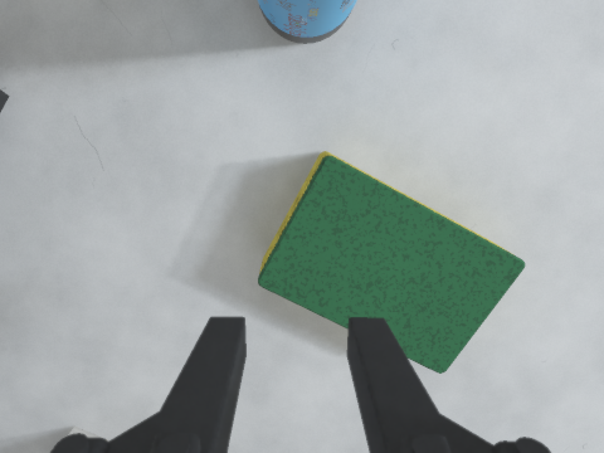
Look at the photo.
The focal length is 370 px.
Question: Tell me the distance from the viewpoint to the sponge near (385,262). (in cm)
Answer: It's about 17.9 centimeters away.

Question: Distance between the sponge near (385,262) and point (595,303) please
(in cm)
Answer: My estimate is 13.9 centimeters.

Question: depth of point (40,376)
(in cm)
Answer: 22.9 centimeters.

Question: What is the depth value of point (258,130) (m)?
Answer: 0.191 meters, roughly.

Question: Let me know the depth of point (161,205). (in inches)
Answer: 7.9 inches.

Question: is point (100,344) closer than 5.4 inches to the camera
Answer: no

